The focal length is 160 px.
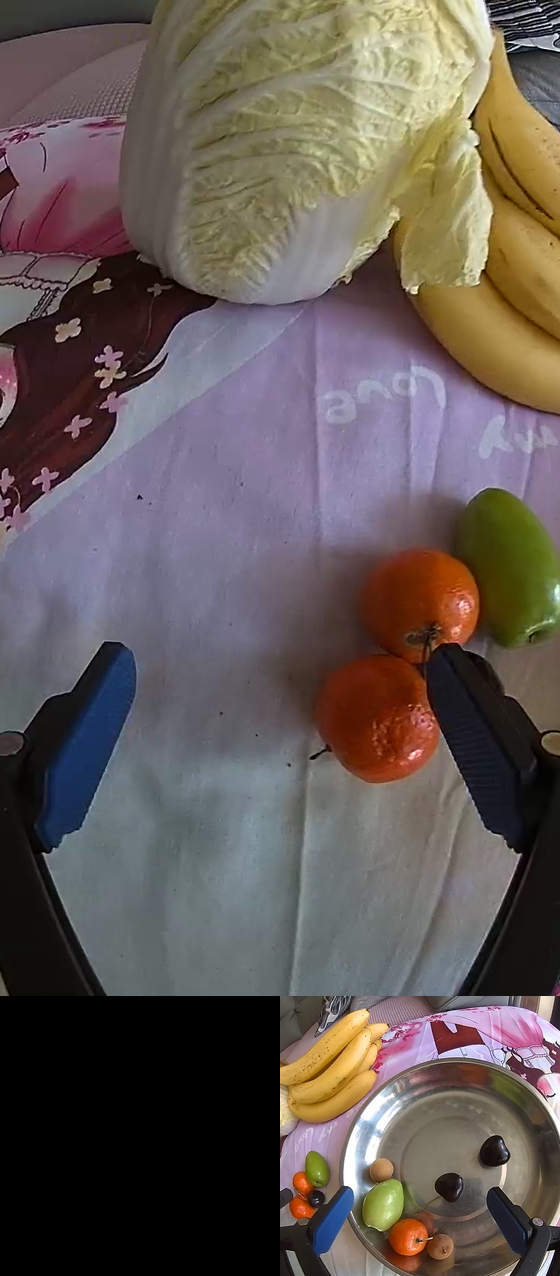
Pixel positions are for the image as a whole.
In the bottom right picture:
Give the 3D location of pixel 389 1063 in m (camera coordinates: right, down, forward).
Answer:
(-0.051, -0.121, 0.247)

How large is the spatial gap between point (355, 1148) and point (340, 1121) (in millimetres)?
84

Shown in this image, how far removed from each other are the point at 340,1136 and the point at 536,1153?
9.95 inches

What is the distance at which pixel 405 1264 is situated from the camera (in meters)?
0.12

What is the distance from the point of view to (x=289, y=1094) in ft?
0.69

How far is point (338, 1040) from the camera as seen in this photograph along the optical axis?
6.77 inches

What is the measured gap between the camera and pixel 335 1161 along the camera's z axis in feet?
0.67

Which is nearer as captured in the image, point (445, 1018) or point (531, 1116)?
point (531, 1116)

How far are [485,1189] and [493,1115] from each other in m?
0.08

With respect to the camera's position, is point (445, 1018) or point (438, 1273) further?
point (445, 1018)

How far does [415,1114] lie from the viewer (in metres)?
0.20

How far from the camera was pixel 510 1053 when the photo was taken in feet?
0.64

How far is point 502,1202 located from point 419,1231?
8.3 cm

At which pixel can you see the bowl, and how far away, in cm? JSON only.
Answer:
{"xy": [546, 1118], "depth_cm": 12.4}

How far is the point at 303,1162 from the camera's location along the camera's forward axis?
0.714 ft

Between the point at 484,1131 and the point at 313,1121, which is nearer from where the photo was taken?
the point at 484,1131

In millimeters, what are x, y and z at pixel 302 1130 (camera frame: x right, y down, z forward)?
(-217, -11, 240)

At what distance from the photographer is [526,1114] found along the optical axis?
0.15 m
